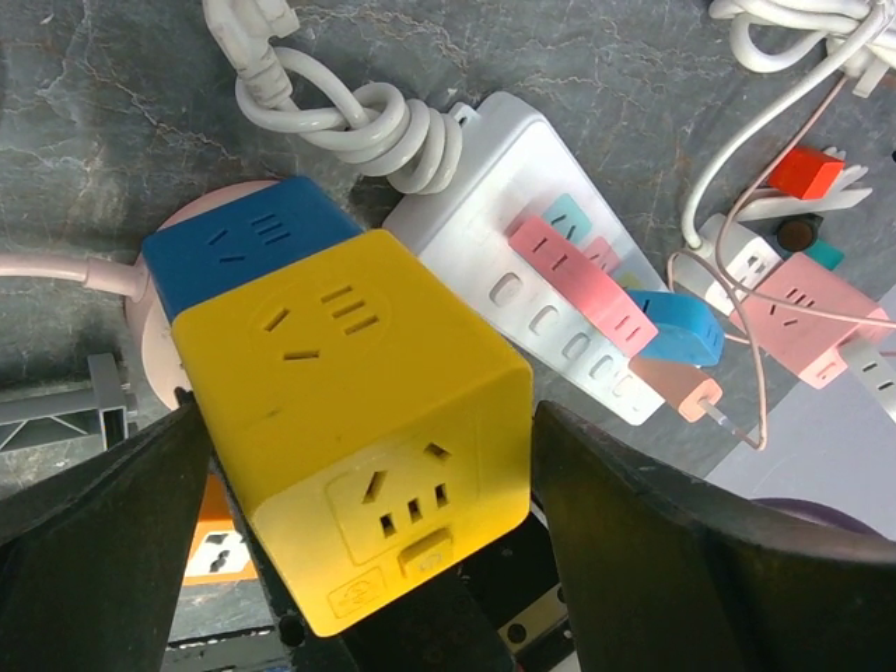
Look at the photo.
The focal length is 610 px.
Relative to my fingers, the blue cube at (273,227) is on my left.
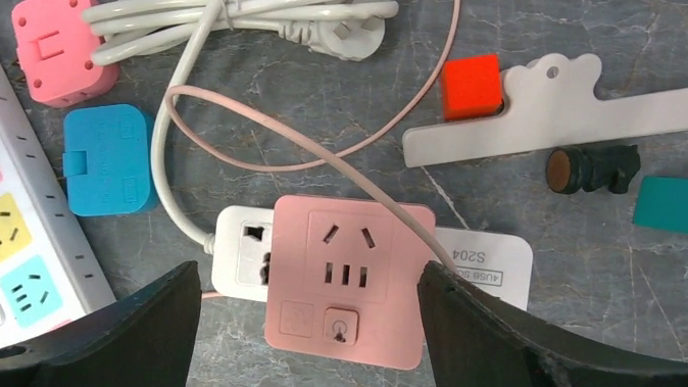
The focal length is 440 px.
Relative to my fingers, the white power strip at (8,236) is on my left.
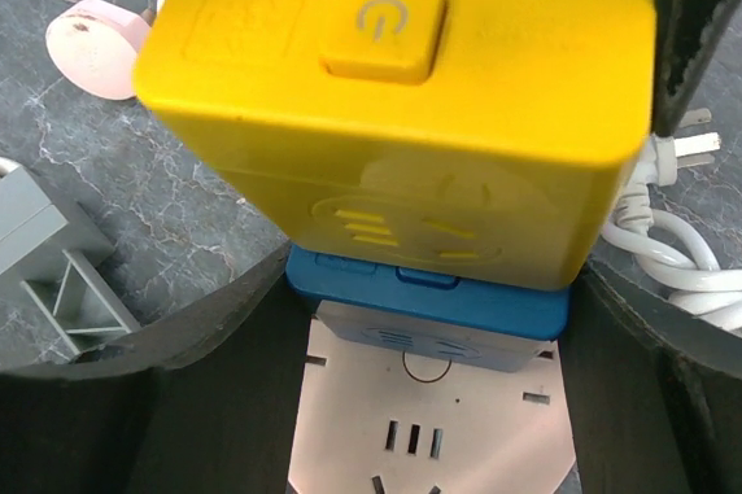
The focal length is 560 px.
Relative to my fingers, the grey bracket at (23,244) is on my left.
